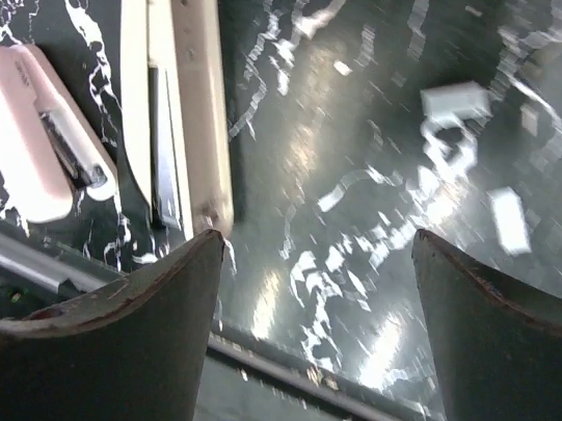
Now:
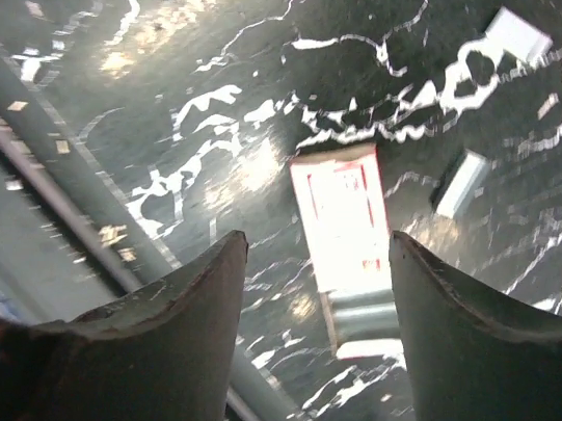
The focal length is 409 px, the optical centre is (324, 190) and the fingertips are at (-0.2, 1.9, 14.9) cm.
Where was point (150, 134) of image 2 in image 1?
[286, 309]
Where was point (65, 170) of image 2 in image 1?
[264, 351]
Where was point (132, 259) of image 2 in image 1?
[335, 386]
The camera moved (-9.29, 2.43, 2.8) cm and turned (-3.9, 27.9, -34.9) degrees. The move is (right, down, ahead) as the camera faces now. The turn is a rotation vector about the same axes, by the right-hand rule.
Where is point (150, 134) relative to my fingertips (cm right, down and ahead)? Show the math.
Same point in image 1: (286, 309)
Lens distortion: small
With the camera's turn undone = (286, 309) rotated by (3.9, -27.9, 34.9) degrees = (0, 184)
Disparity in x = 0 - 150 = -150 px
Pixels from centre = 0 - 324 = -324 px
Depth = (focal length × move right - pixels from centre × move ahead) / disparity = (409 × (-9.29) - (-324) × 2.8) / (-150) = (-3799.61 - (-907.2)) / (-150) = -2892.41 / (-150) = 19.3 cm
Right of the camera = (x - centre x) × depth / focal length = (150 - 324) × 19.3 / 409 = -8.2 cm
Down from the camera = (y - centre y) × depth / focal length = (134 - 190) × 19.3 / 409 = -2.6 cm
Offset = (right, down, depth) - fingertips = (-8.2, -2.6, 19.3) - (-0.2, 1.9, 14.9) = (-8.0, -4.5, 4.4) cm
Between the fingers? no
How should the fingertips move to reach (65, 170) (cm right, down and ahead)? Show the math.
Same point in image 1: (264, 351)
Lens distortion: small
With the camera's turn undone = (264, 351) rotated by (3.9, -27.9, 34.9) degrees = (-64, 212)
Disparity in x = -64 - 65 = -129 px
Pixels from centre = -64 - 324 = -388 px
Depth = (focal length × move right - pixels from centre × move ahead) / disparity = (409 × (-9.29) - (-388) × 2.8) / (-129) = (-3799.61 - (-1086.4)) / (-129) = -2713.21 / (-129) = 21.0 cm
Right of the camera = (x - centre x) × depth / focal length = (65 - 324) × 21.0 / 409 = -13.3 cm
Down from the camera = (y - centre y) × depth / focal length = (170 - 190) × 21.0 / 409 = -1.0 cm
Offset = (right, down, depth) - fingertips = (-13.3, -1.0, 21.0) - (-0.2, 1.9, 14.9) = (-13.1, -2.9, 6.1) cm
Between the fingers? no
